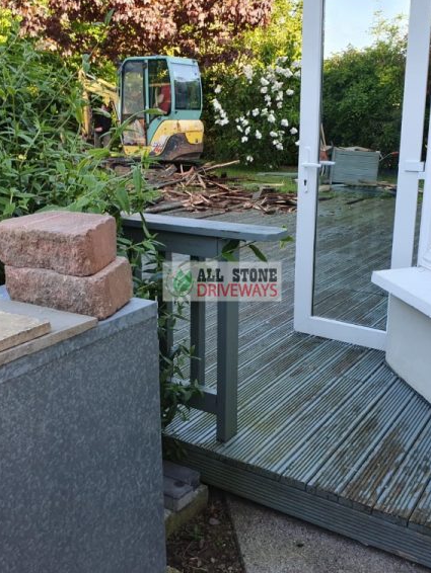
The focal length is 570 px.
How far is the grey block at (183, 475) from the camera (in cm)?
227.1
